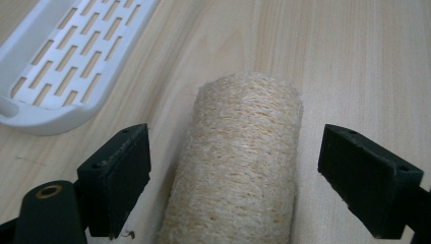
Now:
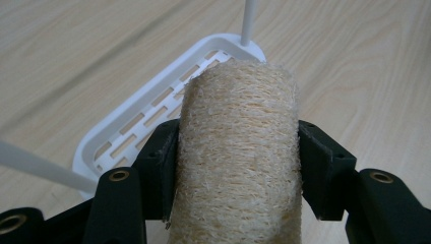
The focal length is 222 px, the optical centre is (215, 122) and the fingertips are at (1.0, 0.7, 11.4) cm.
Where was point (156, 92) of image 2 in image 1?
[56, 12]
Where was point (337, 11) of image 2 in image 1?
out of view
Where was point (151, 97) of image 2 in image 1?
[54, 21]
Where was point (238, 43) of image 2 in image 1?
out of view
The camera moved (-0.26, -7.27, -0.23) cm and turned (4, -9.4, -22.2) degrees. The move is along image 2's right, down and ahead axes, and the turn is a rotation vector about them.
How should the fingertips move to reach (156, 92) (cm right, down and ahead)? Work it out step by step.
Same point in image 1: (56, 12)
Lens distortion: small
Corrected for the turn = (56, 12) rotated by (-4, 9.4, 22.2) degrees = (152, -1)
Parallax in y = -1 − 92 = -93 px
Pixels from centre = -1 − 122 = -123 px
Depth = (focal length × move down − pixels from centre × move ahead) ÷ parallax = (222 × (-7.27) − (-123) × (-0.23)) ÷ (-93) = (-1613.94 − 28.29) ÷ (-93) = -1642.23 ÷ (-93) = 17.7 cm
Right of the camera = (x − centre x) × depth ÷ focal length = (156 − 215) × 17.7 ÷ 222 = -4.7 cm
Down from the camera = (y − centre y) × depth ÷ focal length = (92 − 122) × 17.7 ÷ 222 = -2.4 cm
From the fingertips = (right, down, depth) − fingertips = (-4.7, -2.4, 17.7) − (1.0, 0.7, 11.4) = (-5.7, -3.1, 6.3) cm
Between the fingers? no
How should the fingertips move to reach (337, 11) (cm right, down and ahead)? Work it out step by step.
Same point in image 1: out of view, so can't triangulate
Depth ≈ 23.2 cm
Right of the camera ≈ 13.0 cm
Down from the camera ≈ -11.7 cm
From the fingertips = (right, down, depth) − fingertips = (13.0, -11.7, 23.2) − (1.0, 0.7, 11.4) = (12.0, -12.4, 11.8) cm
Between the fingers? no
